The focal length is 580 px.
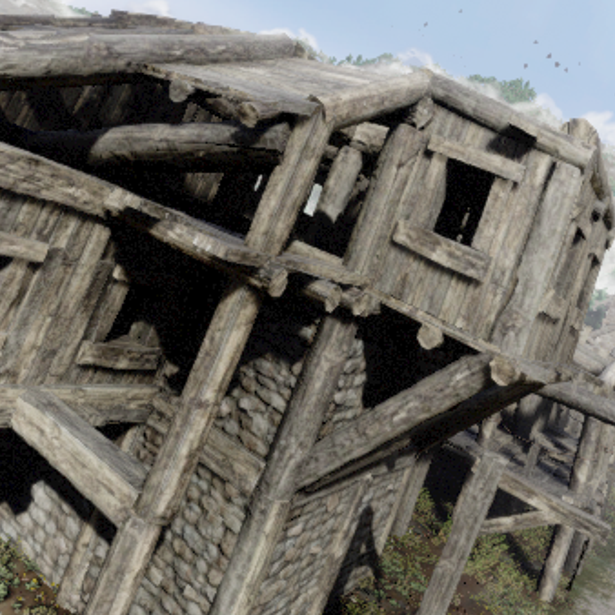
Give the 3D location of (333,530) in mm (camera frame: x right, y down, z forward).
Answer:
(469, 3613, 10146)

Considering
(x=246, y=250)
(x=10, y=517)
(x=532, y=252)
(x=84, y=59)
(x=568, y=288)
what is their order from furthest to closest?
(x=10, y=517) → (x=568, y=288) → (x=532, y=252) → (x=84, y=59) → (x=246, y=250)

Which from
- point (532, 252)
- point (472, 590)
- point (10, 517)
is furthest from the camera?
point (472, 590)

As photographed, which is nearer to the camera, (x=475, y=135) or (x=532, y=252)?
(x=532, y=252)

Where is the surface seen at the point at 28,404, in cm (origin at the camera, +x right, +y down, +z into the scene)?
(-331, 110, 727)

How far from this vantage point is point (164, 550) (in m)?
8.85

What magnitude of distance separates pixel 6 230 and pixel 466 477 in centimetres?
1308

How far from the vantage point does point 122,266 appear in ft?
25.3

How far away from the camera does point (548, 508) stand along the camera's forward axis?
6873 millimetres

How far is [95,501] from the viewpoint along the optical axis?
6.53m

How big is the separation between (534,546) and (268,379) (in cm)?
1265

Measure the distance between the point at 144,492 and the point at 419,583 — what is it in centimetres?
881

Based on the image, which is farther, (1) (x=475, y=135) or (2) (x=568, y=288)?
(2) (x=568, y=288)

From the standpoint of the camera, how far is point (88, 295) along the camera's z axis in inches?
297

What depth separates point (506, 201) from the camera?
7012 mm

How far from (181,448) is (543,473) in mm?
12157

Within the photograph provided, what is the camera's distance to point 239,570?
8.15 m

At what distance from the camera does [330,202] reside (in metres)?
10.9

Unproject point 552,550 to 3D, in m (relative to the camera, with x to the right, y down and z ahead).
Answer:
(5.92, 5.72, 14.53)

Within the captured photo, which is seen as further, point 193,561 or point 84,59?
point 193,561

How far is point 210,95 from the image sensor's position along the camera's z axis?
21.4ft

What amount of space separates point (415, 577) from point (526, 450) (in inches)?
224

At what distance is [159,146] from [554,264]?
15.9ft
